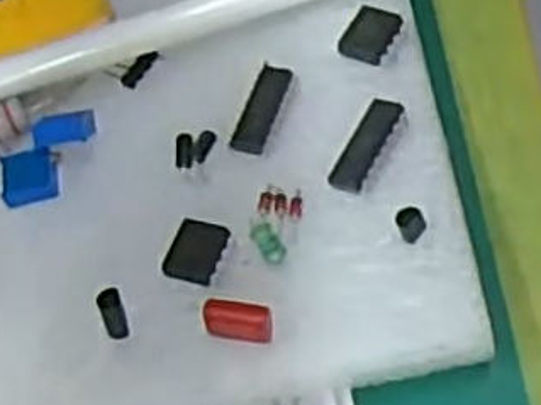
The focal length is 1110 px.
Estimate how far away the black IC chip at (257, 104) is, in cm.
20.9
